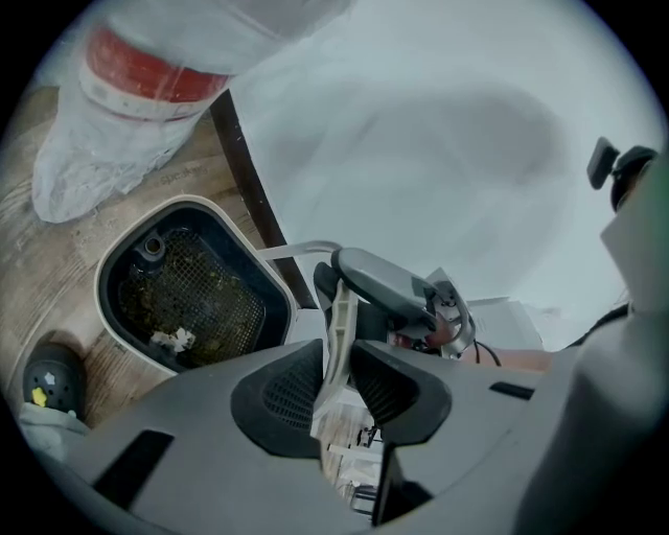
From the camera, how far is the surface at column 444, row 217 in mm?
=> About 310 mm
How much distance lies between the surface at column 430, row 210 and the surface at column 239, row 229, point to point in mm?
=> About 493 mm
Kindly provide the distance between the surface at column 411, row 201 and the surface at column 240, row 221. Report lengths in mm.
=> About 446 mm
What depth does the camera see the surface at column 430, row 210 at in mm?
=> About 311 mm
